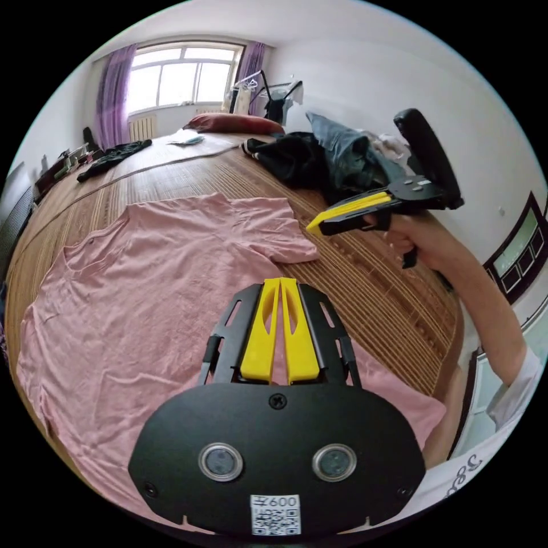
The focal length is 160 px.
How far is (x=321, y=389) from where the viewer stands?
1.95 inches

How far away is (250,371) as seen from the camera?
2.51 inches

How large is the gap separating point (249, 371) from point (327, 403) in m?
0.04

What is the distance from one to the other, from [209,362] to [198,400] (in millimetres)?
23

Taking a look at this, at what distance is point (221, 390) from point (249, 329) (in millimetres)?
38

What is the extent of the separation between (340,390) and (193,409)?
53 millimetres

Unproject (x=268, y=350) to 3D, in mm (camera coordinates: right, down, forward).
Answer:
(-4, 34, 73)

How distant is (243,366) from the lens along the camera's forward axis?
6.5cm

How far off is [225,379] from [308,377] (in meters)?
0.04

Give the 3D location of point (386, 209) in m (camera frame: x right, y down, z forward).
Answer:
(0.117, -0.075, 0.139)

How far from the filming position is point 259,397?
1.86 inches

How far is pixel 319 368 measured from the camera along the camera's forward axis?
65 millimetres

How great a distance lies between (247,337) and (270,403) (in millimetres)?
38

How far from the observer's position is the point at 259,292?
109 millimetres

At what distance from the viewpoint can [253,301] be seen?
10.0cm

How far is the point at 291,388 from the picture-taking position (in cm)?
5.0

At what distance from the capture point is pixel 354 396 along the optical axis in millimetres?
46

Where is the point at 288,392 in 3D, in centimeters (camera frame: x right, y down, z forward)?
(0.4, 4.0, 4.9)
